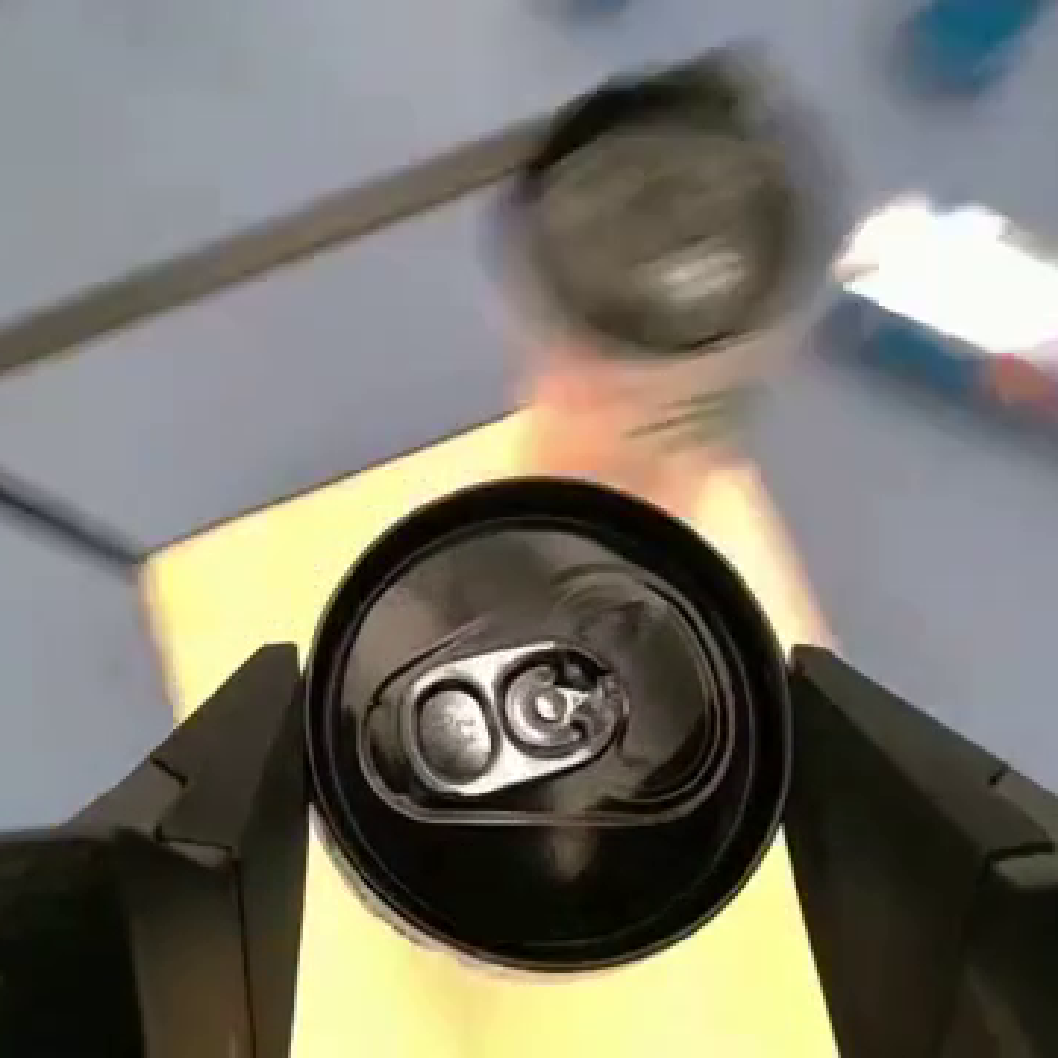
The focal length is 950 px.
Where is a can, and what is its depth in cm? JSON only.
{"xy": [551, 689], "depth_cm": 11.8}
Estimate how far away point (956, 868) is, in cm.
6.8
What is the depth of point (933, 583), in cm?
34.2
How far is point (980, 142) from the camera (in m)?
0.389
